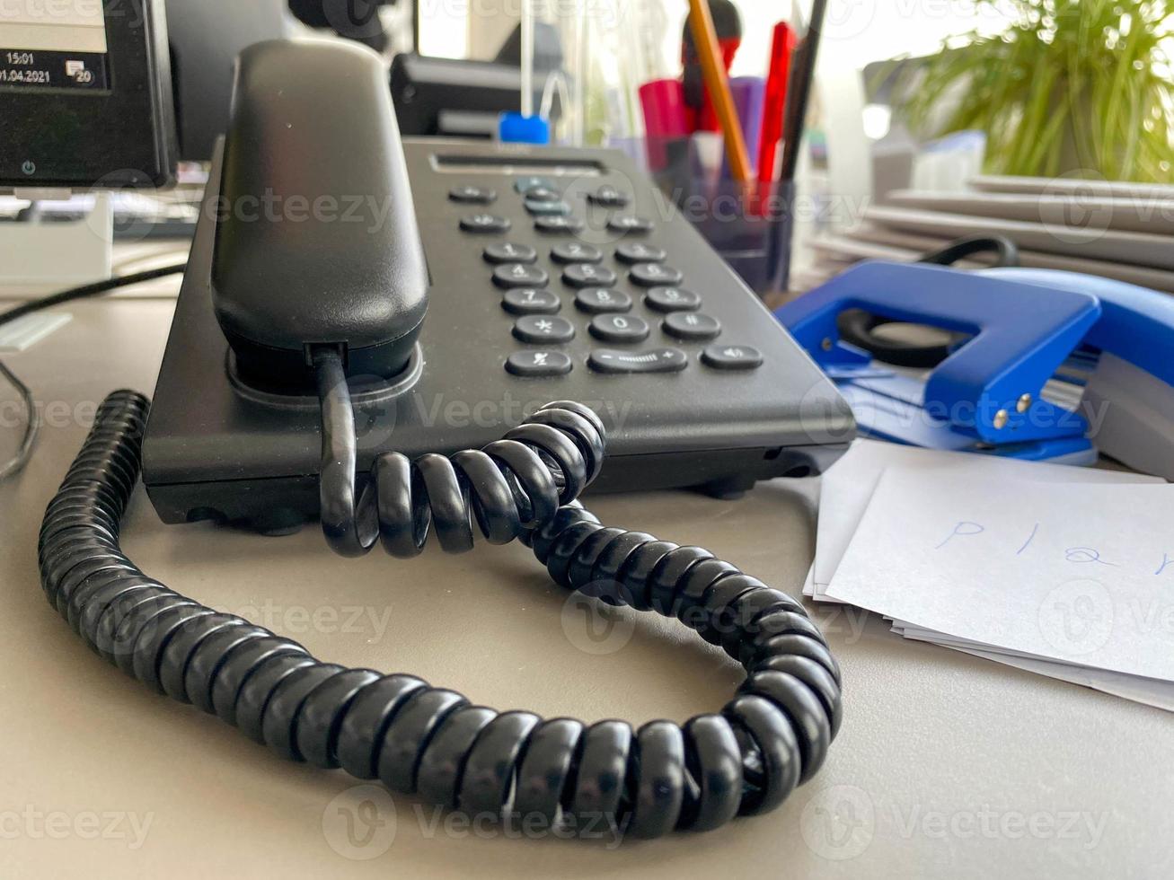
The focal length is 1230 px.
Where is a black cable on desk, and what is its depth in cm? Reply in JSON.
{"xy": [445, 718], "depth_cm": 21.1}
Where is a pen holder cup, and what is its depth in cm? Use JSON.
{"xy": [740, 223], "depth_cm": 51.9}
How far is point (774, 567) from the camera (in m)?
0.283
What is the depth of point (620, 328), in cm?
32.0
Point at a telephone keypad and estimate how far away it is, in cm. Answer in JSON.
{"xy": [595, 290], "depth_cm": 33.5}
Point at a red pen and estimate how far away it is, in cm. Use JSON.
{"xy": [775, 101], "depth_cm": 52.8}
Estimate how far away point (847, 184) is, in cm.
65.1
